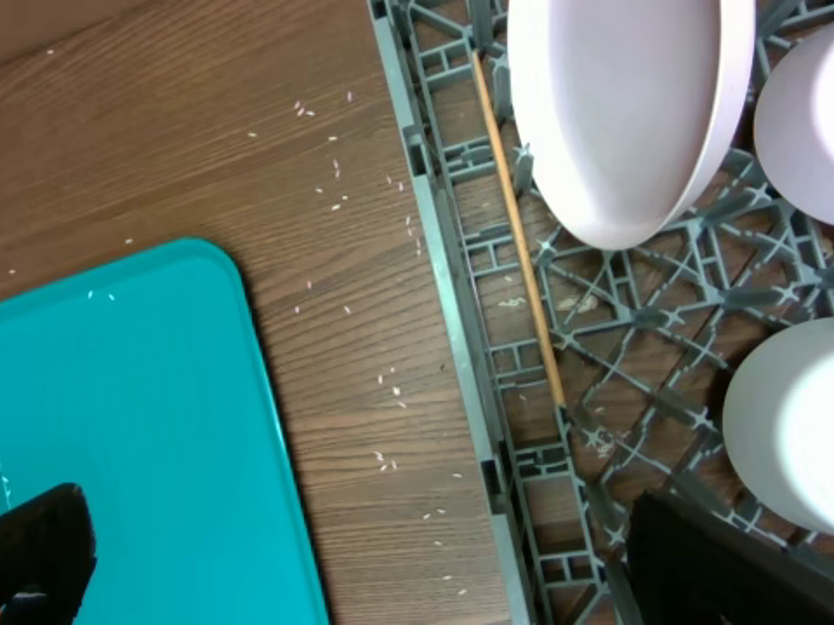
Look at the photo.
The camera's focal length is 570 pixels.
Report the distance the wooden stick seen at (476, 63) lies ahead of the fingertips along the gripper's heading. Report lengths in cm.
about 34.5cm

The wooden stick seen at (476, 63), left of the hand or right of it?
right

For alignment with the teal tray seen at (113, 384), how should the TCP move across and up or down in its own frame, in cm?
left by 21.2cm, down by 18.6cm

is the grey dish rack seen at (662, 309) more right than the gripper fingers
yes

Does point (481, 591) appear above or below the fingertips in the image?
below

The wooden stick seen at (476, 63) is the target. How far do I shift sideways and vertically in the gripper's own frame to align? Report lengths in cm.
right by 7.8cm, up by 6.6cm

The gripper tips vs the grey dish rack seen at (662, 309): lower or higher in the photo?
lower

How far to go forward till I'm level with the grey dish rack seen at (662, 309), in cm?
about 25.5cm

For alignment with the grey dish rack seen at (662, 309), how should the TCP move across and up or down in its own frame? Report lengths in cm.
right by 19.2cm, down by 7.7cm

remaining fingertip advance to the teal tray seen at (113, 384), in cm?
about 33.8cm

